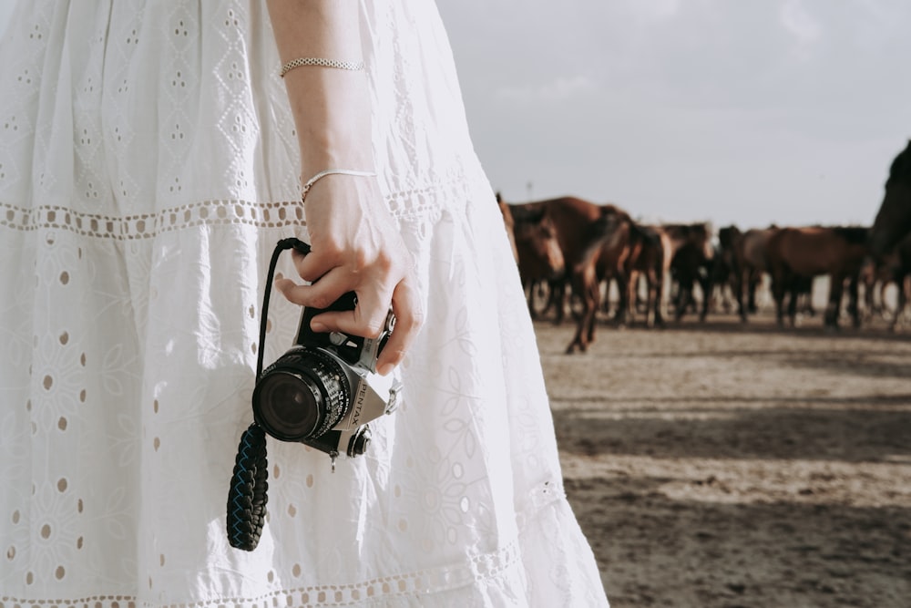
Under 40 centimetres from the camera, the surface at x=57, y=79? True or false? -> False.
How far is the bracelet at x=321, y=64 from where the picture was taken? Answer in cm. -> Approx. 86.2 centimetres.
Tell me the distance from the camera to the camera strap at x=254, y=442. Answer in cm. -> Approx. 84.4 centimetres.
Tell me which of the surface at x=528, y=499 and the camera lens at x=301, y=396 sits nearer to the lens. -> The camera lens at x=301, y=396.
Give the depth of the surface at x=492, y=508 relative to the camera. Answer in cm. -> Approx. 93.9 centimetres.
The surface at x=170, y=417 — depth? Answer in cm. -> Approx. 86.1 centimetres.
